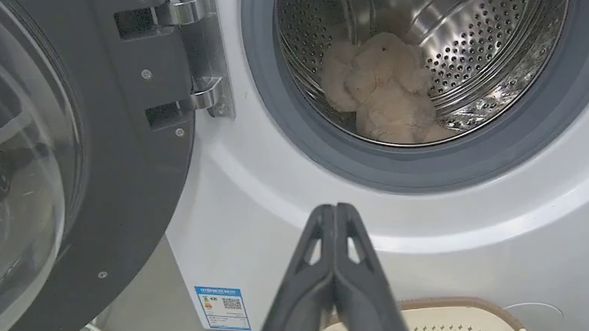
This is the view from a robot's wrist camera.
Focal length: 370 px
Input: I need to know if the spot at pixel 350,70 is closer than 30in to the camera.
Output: Yes
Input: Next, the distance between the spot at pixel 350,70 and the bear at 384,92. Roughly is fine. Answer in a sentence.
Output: A straight line from the spot at pixel 350,70 to the bear at 384,92 would be 3in long.
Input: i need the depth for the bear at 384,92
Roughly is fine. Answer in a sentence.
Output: The camera is separated from the bear at 384,92 by 23in.
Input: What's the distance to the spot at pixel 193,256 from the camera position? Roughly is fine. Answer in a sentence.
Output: Looking through the camera, the spot at pixel 193,256 is about 20in away.
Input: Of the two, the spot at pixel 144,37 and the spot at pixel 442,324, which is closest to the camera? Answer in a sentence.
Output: Between the spot at pixel 144,37 and the spot at pixel 442,324, the lens is nearest to the spot at pixel 144,37.
